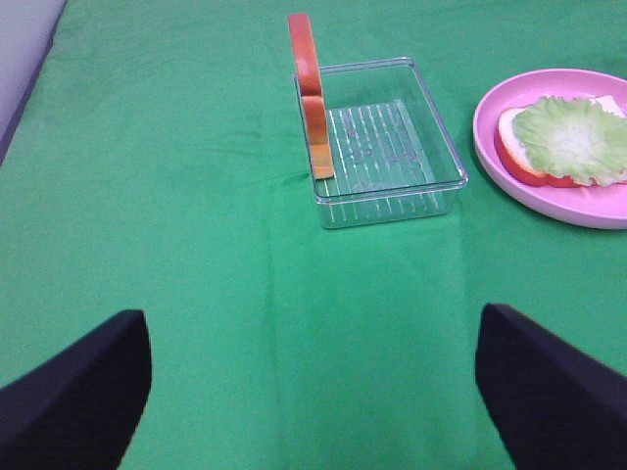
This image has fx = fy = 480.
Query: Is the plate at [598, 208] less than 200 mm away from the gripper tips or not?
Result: No.
